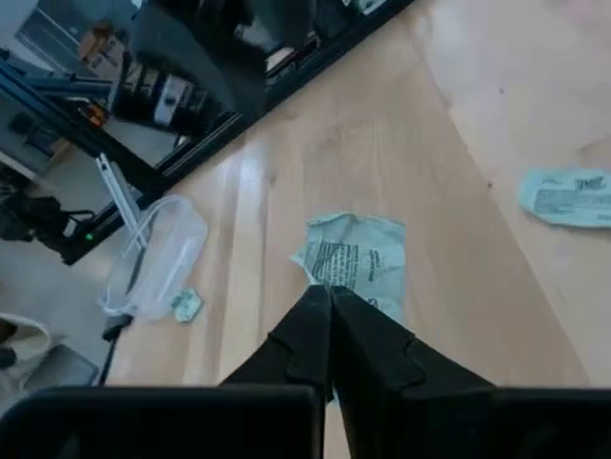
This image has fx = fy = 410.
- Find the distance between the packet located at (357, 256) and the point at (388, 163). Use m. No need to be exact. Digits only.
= 0.09
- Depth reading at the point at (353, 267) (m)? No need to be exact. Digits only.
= 0.29
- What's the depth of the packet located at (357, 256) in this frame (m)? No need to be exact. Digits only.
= 0.30
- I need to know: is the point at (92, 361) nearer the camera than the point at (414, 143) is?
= no
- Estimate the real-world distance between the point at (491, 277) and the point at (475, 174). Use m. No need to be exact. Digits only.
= 0.08
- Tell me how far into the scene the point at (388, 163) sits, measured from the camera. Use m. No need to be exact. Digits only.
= 0.33
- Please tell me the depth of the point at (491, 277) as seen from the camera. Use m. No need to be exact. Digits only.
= 0.23
